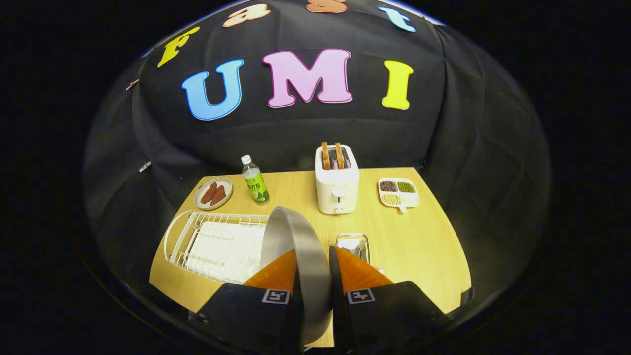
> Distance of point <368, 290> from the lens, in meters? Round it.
~0.07 m
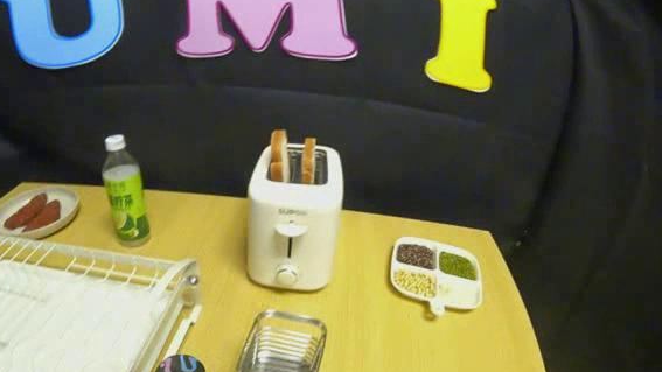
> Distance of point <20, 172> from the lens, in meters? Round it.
~0.74 m
